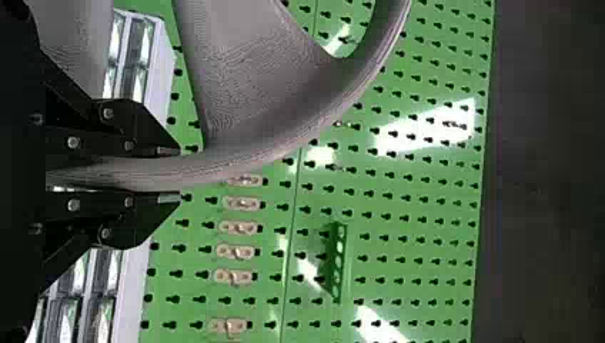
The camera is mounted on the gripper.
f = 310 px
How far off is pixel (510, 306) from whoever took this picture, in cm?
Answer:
89.7 centimeters
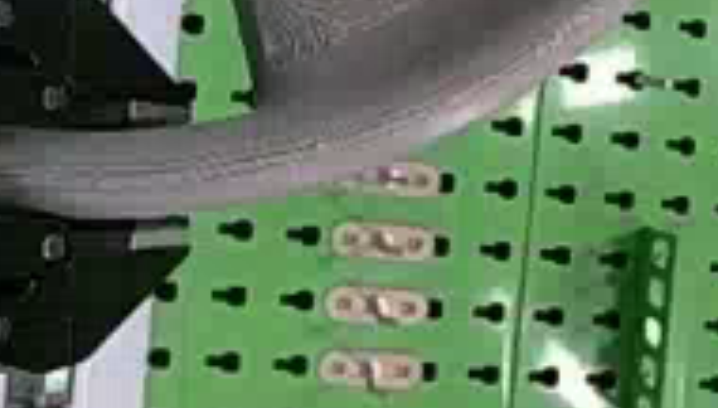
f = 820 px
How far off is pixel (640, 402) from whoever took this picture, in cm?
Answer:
61.8 centimeters
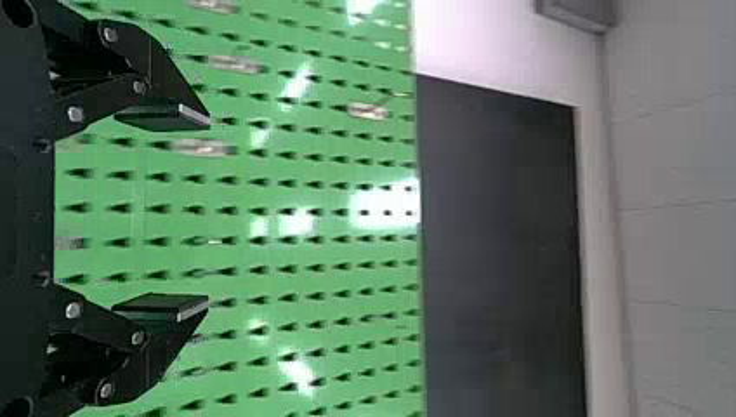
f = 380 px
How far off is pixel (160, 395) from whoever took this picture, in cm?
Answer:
54.5 centimeters
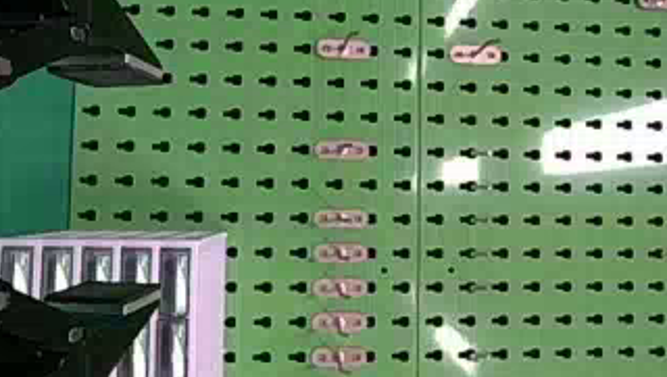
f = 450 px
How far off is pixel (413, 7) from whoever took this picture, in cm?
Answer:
66.7 centimeters
